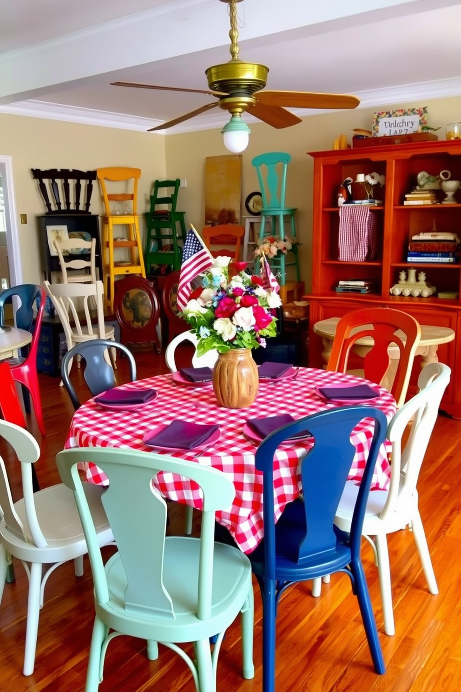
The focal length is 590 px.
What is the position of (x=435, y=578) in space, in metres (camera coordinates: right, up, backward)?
(0.80, -0.91, -2.31)

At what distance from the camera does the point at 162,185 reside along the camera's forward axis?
6.65 metres

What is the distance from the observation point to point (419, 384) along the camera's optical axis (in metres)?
2.23

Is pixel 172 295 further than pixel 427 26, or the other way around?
pixel 172 295

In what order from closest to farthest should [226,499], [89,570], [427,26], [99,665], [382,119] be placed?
[226,499] < [99,665] < [89,570] < [427,26] < [382,119]

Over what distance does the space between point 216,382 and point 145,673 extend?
976 millimetres

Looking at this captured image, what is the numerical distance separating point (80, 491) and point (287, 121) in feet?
5.76

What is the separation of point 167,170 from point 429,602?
5729 millimetres

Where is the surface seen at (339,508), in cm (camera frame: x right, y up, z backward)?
(35, -53, -191)

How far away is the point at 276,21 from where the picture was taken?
105 inches

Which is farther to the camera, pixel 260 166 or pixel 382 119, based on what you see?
pixel 260 166

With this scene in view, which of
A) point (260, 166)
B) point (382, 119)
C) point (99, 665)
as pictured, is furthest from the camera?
point (260, 166)

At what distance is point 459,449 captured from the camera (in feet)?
11.9

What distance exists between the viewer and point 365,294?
4.77m

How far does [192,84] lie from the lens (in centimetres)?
478

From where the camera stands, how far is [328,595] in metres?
2.26

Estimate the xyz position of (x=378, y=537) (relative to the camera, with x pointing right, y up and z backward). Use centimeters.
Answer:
(50, -65, -199)

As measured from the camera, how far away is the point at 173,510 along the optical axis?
2.95 meters

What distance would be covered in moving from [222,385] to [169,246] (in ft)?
15.5

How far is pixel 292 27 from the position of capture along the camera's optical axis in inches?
104

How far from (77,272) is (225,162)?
1.92m

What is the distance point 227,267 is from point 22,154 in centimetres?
417

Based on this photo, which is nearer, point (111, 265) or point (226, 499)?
point (226, 499)
